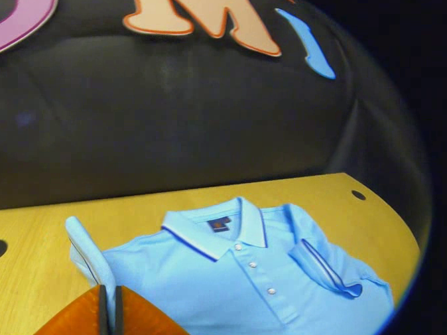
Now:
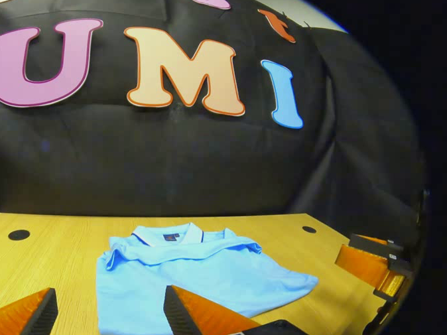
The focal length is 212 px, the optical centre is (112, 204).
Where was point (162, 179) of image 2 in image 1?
[191, 138]
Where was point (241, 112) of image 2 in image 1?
[277, 52]
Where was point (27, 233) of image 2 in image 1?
[4, 245]
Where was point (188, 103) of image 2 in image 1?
[214, 33]
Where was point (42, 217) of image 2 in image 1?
[24, 211]
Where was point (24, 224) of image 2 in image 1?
[0, 229]
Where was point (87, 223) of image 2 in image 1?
[91, 215]
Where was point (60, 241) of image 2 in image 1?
[53, 256]
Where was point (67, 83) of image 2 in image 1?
[27, 18]
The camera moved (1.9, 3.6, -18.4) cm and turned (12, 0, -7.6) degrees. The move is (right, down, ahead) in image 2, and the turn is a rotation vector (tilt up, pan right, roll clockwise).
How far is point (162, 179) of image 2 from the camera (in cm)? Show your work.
Same point in image 1: (191, 138)
Lens distortion: too large to triangulate
Depth by eye: about 53.4 cm
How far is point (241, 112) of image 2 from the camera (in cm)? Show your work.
Same point in image 1: (277, 52)
Lens distortion: too large to triangulate
Depth by eye: about 46.2 cm
